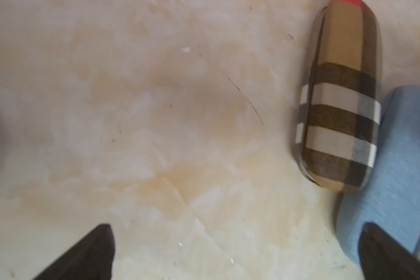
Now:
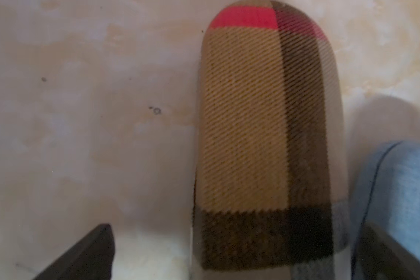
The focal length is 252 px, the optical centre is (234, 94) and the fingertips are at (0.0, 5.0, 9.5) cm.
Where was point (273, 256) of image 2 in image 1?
[353, 85]
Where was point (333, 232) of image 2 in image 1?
[375, 91]
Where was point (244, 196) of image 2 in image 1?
[344, 60]
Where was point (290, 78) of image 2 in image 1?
[365, 25]
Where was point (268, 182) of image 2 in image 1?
[354, 58]
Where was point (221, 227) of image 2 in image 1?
[334, 68]
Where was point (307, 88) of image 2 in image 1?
[371, 32]
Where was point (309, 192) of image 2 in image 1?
[368, 69]
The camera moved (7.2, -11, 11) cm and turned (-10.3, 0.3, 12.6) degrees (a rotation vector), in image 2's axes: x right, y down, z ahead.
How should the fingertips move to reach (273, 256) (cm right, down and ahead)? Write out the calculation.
Same point in image 1: (353, 85)
Lens distortion: small
Without the rotation = (353, 85) rotated by (10.3, -0.3, -12.6) degrees = (345, 13)
Shift in y = 13 - 256 = -243 px
Pixels from centre = 13 - 94 = -81 px
Depth = (focal length * move down - pixels from centre * move ahead) / shift = (252 * (-11) - (-81) * 11) / (-243) = (-2772 - (-891)) / (-243) = -1881 / (-243) = 7.7 cm
Right of the camera ≈ 1.2 cm
Down from the camera ≈ 4.7 cm
Offset = (right, down, depth) - fingertips = (1.2, 4.7, 7.7) - (0.0, 5.0, 9.5) = (1.2, -0.3, -1.8) cm
Between the fingers? maybe
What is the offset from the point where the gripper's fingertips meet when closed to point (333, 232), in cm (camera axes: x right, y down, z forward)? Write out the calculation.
Same point in image 1: (375, 91)
Lens distortion: small
Without the rotation = (375, 91) rotated by (10.3, -0.3, -12.6) degrees = (368, 14)
Shift in y = 14 - 232 = -218 px
Pixels from centre = 14 - 94 = -80 px
Depth = (focal length * move down - pixels from centre * move ahead) / shift = (252 * (-11) - (-80) * 11) / (-218) = (-2772 - (-880)) / (-218) = -1892 / (-218) = 8.7 cm
Right of the camera ≈ 3.4 cm
Down from the camera ≈ 4.4 cm
Offset = (right, down, depth) - fingertips = (3.4, 4.4, 8.7) - (0.0, 5.0, 9.5) = (3.4, -0.6, -0.8) cm
Between the fingers? maybe
